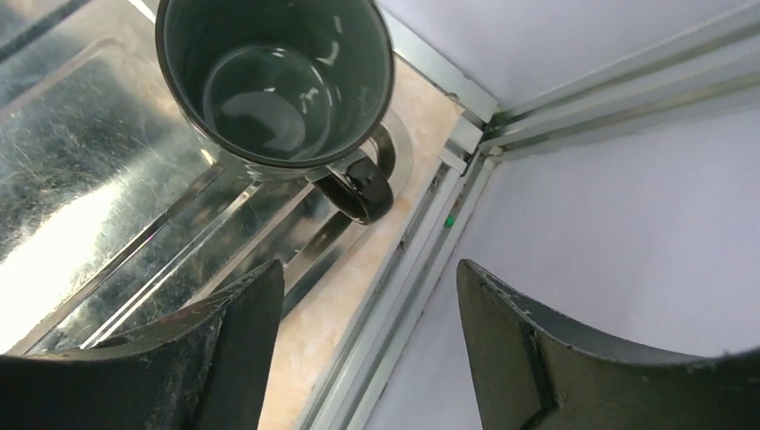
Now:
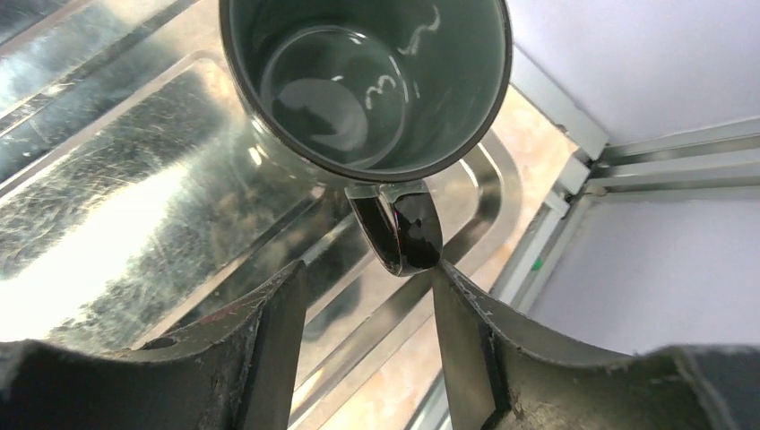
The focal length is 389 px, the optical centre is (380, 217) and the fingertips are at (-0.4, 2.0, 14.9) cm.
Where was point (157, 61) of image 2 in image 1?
[65, 49]
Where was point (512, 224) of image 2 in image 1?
[406, 179]
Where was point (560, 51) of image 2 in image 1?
[440, 26]
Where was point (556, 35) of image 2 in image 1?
[434, 11]
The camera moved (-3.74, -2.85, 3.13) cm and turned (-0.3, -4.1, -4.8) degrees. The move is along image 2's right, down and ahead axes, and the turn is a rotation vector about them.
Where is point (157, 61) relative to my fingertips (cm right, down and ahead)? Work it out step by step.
Same point in image 1: (65, 49)
Lens distortion: small
Corrected for the turn = (65, 49) rotated by (0.3, 4.1, 4.8) degrees = (122, 32)
Shift in x = 122 - 157 = -35 px
Pixels from centre = 122 - 380 = -258 px
Depth = (focal length × move right - pixels from centre × move ahead) / shift = (389 × (-3.74) - (-258) × 3.13) / (-35) = (-1454.86 - (-807.54)) / (-35) = -647.32 / (-35) = 18.5 cm
Right of the camera ≈ -10.7 cm
Down from the camera ≈ -7.6 cm
From the fingertips = (right, down, depth) - fingertips = (-10.7, -7.6, 18.5) - (-0.4, 2.0, 14.9) = (-10.3, -9.6, 3.6) cm
Between the fingers? no
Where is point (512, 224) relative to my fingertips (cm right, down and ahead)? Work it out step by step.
Same point in image 1: (406, 179)
Lens distortion: small
Corrected for the turn = (406, 179) rotated by (0.3, 4.1, 4.8) degrees = (437, 180)
Shift in x = 437 - 512 = -75 px
Pixels from centre = 437 - 380 = 57 px
Depth = (focal length × move right - pixels from centre × move ahead) / shift = (389 × (-3.74) - 57 × 3.13) / (-75) = (-1454.86 - 178.41) / (-75) = -1633.27 / (-75) = 21.8 cm
Right of the camera = (x - centre x) × depth / focal length = (512 - 380) × 21.8 / 389 = 7.4 cm
Down from the camera = (y - centre y) × depth / focal length = (224 - 217) × 21.8 / 389 = 0.4 cm
From the fingertips = (right, down, depth) - fingertips = (7.4, 0.4, 21.8) - (-0.4, 2.0, 14.9) = (7.8, -1.6, 6.9) cm
Between the fingers? no
